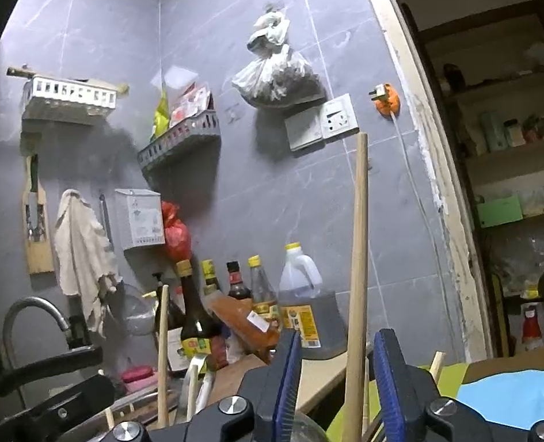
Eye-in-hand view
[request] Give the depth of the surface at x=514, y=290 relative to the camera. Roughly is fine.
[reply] About 1509 mm
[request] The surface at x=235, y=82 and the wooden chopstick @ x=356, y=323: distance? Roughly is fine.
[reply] About 781 mm
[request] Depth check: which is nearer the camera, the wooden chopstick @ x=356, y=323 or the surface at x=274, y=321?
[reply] The wooden chopstick @ x=356, y=323
